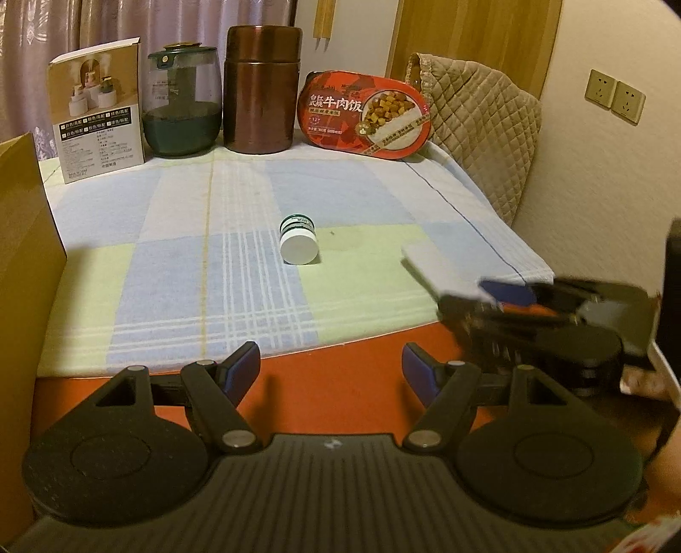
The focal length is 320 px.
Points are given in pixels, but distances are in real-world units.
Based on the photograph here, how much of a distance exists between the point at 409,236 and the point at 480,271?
0.271 ft

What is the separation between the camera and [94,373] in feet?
0.52

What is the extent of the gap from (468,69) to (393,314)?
0.56 m

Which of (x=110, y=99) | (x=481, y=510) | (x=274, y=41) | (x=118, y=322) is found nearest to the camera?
(x=481, y=510)

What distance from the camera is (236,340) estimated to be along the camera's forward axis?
20.1 cm

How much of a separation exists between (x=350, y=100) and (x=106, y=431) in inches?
19.61

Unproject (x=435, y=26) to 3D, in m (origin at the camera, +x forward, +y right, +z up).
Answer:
(0.467, 0.203, 0.483)

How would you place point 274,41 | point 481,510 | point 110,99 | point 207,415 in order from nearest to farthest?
1. point 481,510
2. point 207,415
3. point 110,99
4. point 274,41

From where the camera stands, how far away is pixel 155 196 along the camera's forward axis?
321mm

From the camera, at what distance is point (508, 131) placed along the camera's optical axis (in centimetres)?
61.6

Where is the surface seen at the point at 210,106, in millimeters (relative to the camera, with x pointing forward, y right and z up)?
(392, -176, 236)

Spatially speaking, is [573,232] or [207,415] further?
[573,232]

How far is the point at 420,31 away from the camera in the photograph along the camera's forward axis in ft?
1.54

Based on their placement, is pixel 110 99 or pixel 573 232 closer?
pixel 110 99

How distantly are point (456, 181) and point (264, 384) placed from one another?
1.365 feet

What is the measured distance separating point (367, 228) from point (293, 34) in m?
0.30

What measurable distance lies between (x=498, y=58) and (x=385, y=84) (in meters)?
0.39

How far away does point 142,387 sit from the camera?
0.07 m

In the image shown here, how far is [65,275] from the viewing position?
211 mm

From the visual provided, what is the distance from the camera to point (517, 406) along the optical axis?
66 millimetres

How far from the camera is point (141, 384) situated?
0.251 feet

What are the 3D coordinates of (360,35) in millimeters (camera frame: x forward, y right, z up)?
(578, 63, 536)

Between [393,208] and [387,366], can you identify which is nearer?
[387,366]
